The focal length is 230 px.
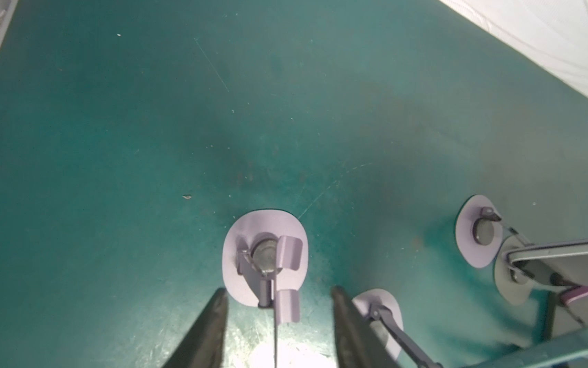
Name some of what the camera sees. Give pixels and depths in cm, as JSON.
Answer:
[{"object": "empty lilac stand", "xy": [264, 255], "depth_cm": 21.3}]

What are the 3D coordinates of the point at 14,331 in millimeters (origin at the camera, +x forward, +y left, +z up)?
(157, 200, -99)

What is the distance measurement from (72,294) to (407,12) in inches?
17.17

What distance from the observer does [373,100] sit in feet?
0.88

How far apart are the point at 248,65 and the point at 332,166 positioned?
12.8 cm

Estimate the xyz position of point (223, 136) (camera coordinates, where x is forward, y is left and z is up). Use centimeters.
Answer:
(20.9, 6.6, 4.2)

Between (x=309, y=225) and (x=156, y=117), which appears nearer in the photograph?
(x=156, y=117)

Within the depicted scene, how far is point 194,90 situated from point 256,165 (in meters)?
0.09

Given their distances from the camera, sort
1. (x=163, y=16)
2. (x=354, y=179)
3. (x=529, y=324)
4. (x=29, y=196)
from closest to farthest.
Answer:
(x=29, y=196) → (x=163, y=16) → (x=354, y=179) → (x=529, y=324)

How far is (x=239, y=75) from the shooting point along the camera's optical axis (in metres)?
0.21

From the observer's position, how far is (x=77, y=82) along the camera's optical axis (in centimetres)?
16.8

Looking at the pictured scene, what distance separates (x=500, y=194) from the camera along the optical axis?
13.47 inches

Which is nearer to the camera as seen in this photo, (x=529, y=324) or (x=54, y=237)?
(x=54, y=237)

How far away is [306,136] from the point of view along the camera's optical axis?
238 millimetres

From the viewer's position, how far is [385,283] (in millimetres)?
271

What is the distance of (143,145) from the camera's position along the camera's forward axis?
185 millimetres

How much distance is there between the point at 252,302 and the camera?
0.22 m

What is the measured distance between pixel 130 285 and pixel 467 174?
0.40 meters
